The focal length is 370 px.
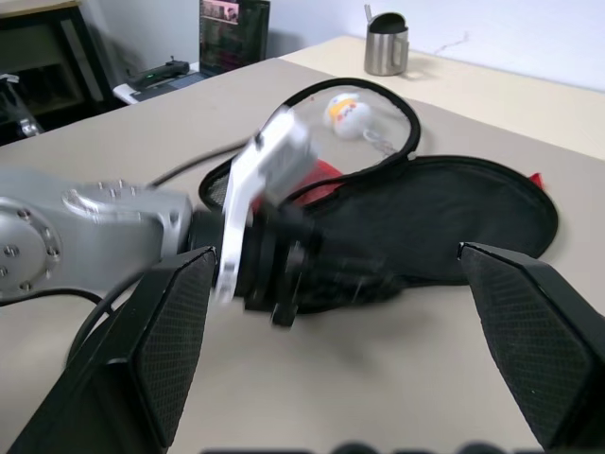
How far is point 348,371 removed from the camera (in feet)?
0.868

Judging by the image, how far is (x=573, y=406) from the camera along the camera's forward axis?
2.44 inches

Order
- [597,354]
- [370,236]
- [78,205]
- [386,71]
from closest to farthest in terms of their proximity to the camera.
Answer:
[597,354]
[78,205]
[370,236]
[386,71]

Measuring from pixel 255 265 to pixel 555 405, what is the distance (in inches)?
6.55

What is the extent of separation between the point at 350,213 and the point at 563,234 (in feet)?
0.656

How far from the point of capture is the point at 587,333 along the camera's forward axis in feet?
0.200

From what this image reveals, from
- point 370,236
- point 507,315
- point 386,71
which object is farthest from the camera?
point 386,71

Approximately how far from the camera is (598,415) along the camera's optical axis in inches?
2.34

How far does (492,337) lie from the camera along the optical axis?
0.294 ft

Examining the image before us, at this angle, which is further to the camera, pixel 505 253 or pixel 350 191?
pixel 350 191

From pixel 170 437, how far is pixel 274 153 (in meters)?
0.160

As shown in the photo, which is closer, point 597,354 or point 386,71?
point 597,354

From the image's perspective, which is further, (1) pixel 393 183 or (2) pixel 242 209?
(1) pixel 393 183

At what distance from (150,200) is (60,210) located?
4.7 cm

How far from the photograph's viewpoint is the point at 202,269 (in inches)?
3.78

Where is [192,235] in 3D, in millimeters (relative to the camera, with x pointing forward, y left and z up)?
(227, 63, -5)

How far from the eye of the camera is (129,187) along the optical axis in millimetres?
221

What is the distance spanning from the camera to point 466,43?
0.747 m

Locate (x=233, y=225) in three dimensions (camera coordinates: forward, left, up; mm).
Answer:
(209, 35, 1)

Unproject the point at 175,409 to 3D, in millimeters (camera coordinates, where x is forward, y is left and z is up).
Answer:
(74, 24, -36)

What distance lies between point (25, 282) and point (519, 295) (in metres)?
0.214

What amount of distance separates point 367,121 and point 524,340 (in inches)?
17.67

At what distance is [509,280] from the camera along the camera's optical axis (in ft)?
0.267
